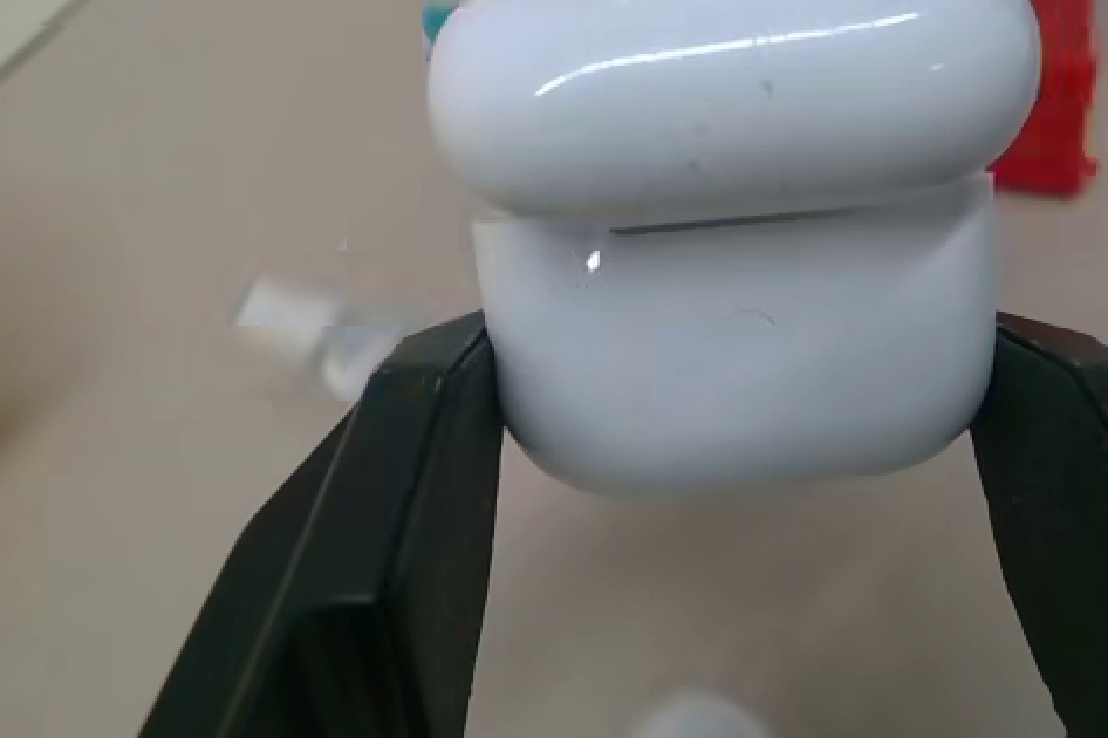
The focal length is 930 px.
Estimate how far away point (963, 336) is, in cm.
8.1
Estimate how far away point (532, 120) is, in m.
0.069
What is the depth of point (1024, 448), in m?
0.081
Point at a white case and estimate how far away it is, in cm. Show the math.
Location: (736, 265)
Endpoints: (473, 246), (990, 196)
Span in pixels = √((990 - 473)² + (246 - 196)²) = 519 px
Actual span ≈ 4.7 cm
Depth = focal length · actual span / span in pixels = 930 · 4.7 / 519 = 8.4 cm
